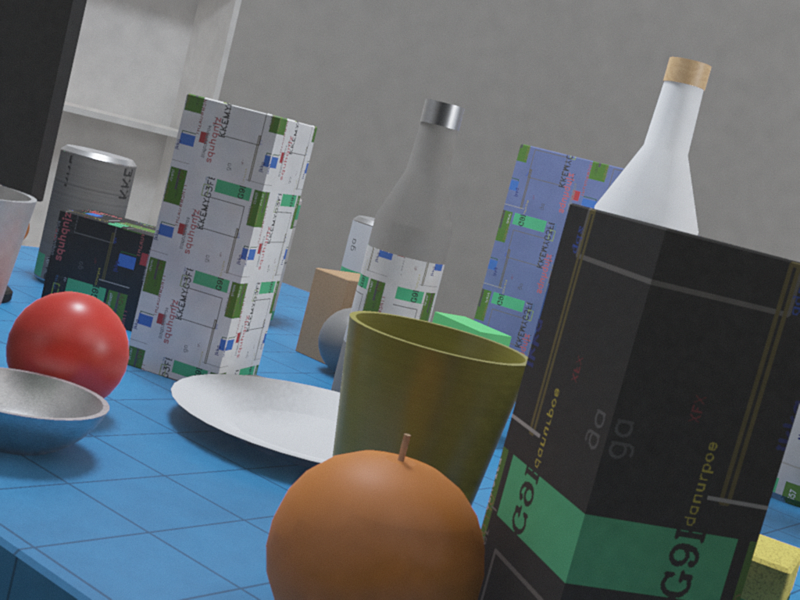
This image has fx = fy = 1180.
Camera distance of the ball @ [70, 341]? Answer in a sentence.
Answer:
I'd estimate 63.1 centimeters.
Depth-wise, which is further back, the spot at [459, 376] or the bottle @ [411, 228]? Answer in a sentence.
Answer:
It would be the bottle @ [411, 228].
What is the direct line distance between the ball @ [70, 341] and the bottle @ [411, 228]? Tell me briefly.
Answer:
About 30.3 centimeters apart.
